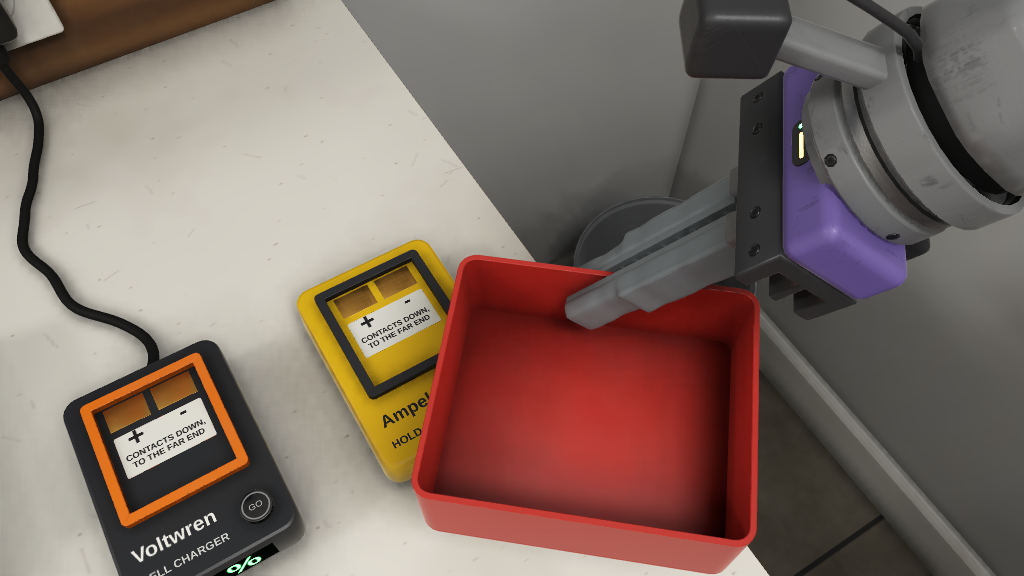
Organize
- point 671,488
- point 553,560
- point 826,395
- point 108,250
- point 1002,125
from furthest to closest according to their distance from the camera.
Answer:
point 826,395 > point 108,250 > point 553,560 > point 671,488 > point 1002,125

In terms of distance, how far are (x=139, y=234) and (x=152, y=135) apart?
83 millimetres

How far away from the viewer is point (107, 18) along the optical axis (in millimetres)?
587

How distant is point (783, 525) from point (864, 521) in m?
0.12

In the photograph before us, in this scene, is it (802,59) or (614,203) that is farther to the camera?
(614,203)

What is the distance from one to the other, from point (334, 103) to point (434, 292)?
0.644 feet

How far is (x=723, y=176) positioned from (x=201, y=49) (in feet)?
2.60

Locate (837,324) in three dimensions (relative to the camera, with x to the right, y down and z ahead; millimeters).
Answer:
(433, 49, 1130)

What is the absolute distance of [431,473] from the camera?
35.6 cm

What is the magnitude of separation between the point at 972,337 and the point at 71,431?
88.0 centimetres

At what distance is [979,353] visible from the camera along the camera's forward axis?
0.93 m

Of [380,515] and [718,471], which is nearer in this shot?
[718,471]

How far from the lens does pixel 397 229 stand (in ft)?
1.76

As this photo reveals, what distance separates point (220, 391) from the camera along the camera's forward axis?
0.44 meters

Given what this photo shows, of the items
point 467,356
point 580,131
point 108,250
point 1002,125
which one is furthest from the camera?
point 580,131

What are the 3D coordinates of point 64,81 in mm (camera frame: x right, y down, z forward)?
(-318, -147, 602)

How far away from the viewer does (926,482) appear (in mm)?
1114

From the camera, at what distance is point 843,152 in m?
0.25

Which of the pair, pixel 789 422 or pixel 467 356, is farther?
pixel 789 422

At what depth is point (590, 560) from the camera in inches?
16.93

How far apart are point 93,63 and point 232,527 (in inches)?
14.90

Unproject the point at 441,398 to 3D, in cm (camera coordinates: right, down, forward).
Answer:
(-3.0, 4.6, 35.6)

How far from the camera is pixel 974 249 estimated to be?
871 millimetres
